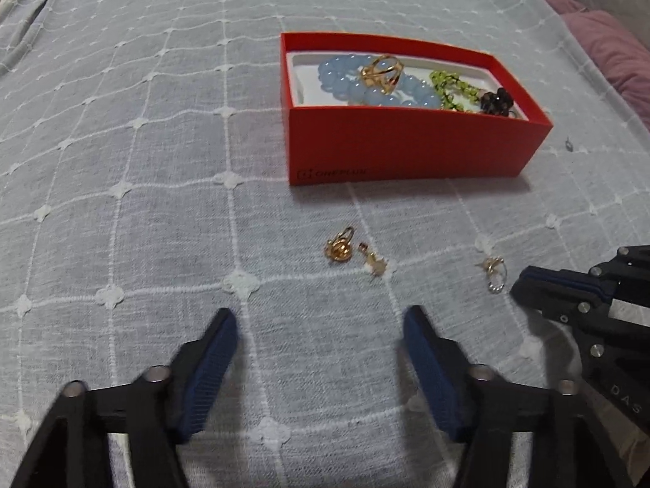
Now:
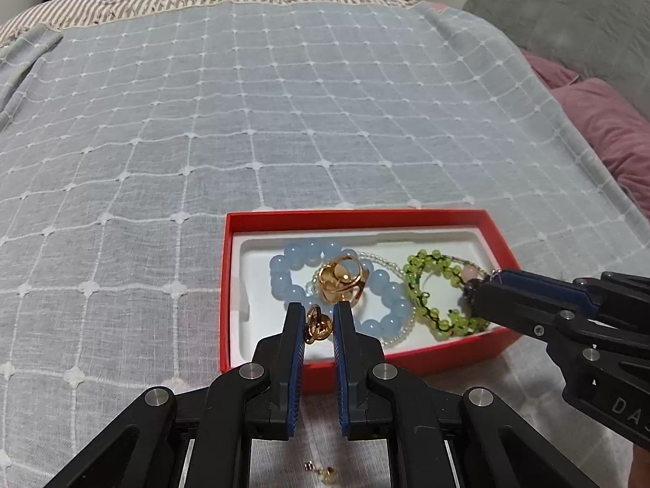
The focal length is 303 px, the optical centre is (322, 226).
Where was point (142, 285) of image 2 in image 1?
[194, 110]
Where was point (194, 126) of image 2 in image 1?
[224, 16]
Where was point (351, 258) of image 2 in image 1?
[387, 61]
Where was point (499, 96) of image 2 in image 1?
[506, 9]
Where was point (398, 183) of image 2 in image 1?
hidden
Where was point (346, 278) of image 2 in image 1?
[385, 70]
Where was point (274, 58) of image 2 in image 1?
out of view
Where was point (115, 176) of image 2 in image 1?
[153, 54]
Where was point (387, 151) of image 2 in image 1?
[403, 33]
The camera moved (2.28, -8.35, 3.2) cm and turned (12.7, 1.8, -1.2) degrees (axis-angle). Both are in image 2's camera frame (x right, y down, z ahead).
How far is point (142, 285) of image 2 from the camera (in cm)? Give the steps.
Match in image 1: (194, 110)
Lens distortion: too large to triangulate
Depth ~ 18.3 cm
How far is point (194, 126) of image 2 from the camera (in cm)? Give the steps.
Match in image 1: (224, 16)
Lens distortion: too large to triangulate
Depth ~ 33.6 cm
